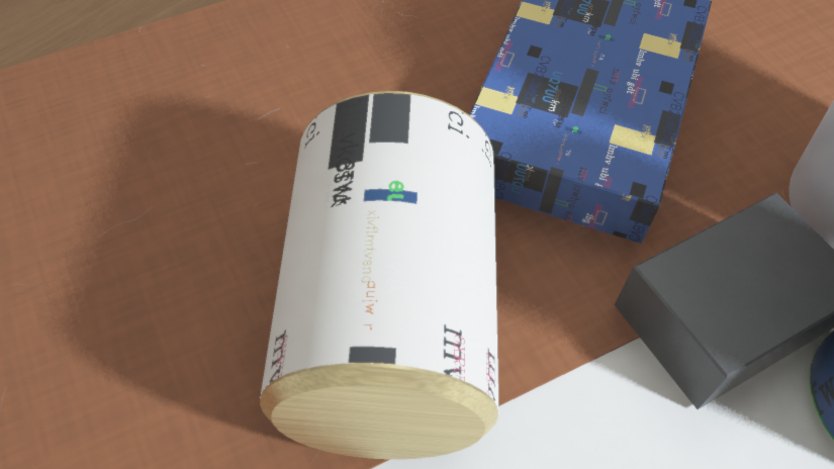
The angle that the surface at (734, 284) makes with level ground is 0 degrees.
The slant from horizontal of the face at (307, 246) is 41 degrees.
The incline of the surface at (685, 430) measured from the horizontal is 0 degrees.
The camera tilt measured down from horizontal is 57 degrees.
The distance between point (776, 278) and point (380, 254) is 5.8 inches.
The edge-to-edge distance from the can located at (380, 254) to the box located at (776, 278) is 2.0 inches.
